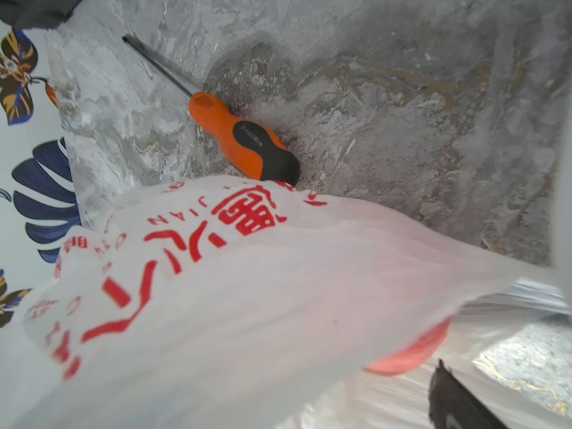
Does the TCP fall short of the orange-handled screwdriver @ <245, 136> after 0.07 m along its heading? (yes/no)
yes
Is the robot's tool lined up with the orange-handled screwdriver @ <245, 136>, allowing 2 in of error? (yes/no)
no
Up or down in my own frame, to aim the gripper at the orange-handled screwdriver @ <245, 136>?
up
